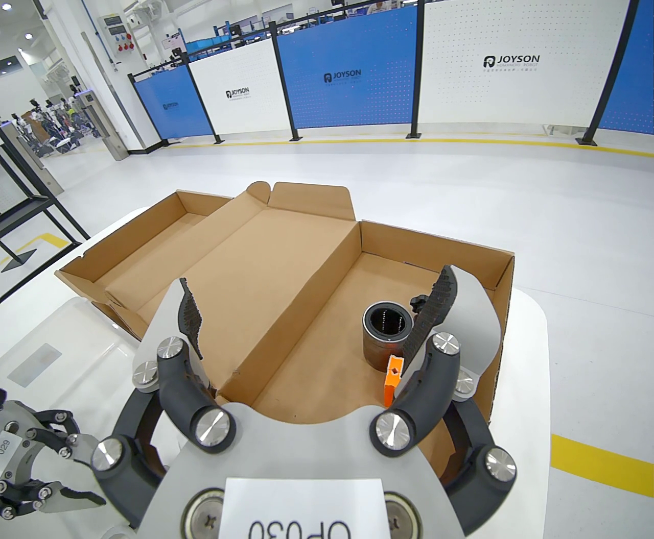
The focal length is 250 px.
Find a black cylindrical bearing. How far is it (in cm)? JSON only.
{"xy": [384, 338], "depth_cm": 24.1}
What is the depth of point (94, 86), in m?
3.616
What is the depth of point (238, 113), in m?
3.178
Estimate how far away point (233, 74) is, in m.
2.832
